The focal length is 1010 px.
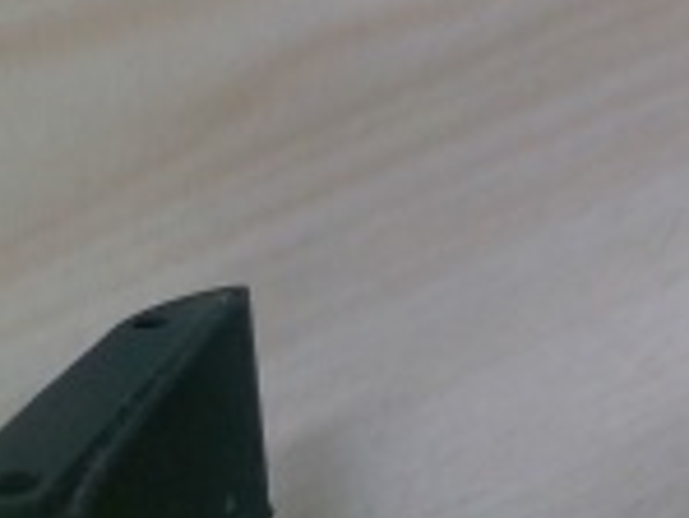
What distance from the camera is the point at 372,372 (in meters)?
0.126

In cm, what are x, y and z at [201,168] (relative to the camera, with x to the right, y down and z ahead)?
(-1.8, -1.2, 14.2)

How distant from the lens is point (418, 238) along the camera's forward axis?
133 millimetres

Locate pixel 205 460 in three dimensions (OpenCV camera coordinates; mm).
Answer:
(-11, 17, 87)

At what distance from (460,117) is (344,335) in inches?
1.39

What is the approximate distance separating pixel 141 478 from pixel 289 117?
76mm

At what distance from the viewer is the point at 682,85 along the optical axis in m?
0.138

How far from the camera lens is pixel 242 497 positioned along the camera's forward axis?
94 millimetres

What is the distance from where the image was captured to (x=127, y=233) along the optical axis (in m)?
0.139

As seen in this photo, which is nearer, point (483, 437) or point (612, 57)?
point (483, 437)

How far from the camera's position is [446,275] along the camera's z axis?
130 millimetres

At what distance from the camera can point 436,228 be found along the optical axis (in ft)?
0.437

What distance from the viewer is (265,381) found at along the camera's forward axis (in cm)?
12.8

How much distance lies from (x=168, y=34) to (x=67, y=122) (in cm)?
1.9

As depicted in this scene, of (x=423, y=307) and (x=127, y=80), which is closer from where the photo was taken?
(x=423, y=307)

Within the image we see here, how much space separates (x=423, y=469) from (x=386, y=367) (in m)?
0.014

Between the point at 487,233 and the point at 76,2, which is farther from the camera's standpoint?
the point at 76,2

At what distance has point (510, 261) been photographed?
0.425 feet

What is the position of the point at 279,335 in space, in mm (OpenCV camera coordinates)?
(-8, 10, 130)
